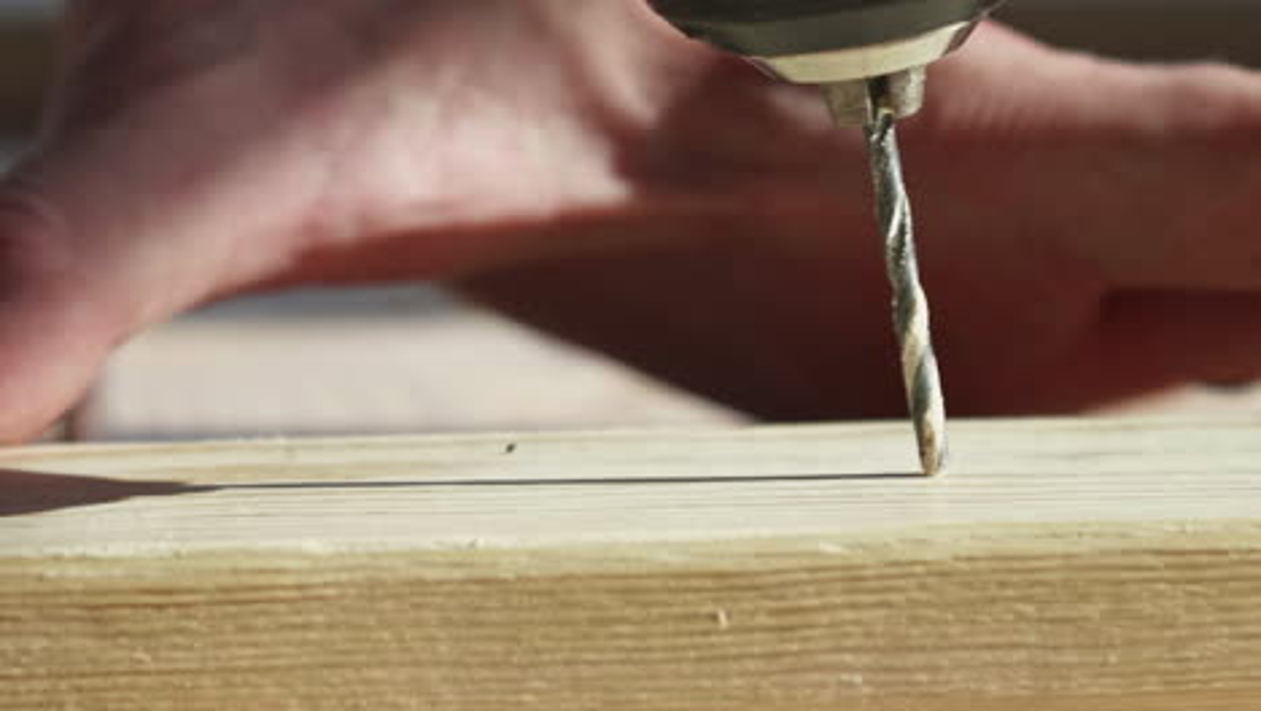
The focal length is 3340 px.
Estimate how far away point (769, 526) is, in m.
0.40
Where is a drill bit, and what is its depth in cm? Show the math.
Position in the image: (901, 257)
Edges: (874, 79), (936, 472)
Span in the image = √((936 − 874)² + (472 − 79)²) = 398 px
Physical span ≈ 5.0 cm
Depth = focal length × physical span / span in the image = 3340 × 5.0 / 398 = 42.0 cm
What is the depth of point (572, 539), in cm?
39.3
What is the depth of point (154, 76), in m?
0.53
